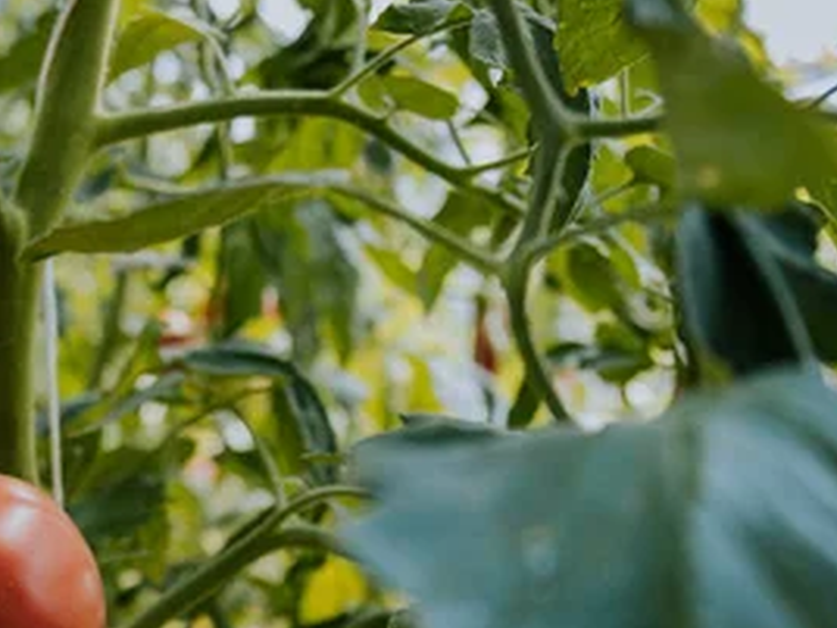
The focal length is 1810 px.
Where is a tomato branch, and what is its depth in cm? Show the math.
Location: (348, 117)
Edges: (104, 117), (654, 129)
Span in the image = √((654 − 104)² + (129 − 117)²) = 550 px
Real span ≈ 16.4 cm
Distance = focal length × real span / span in the image = 1810 × 16.4 / 550 = 54.0 cm
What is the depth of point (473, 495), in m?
0.310
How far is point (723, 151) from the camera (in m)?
0.320
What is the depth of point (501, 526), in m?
0.304
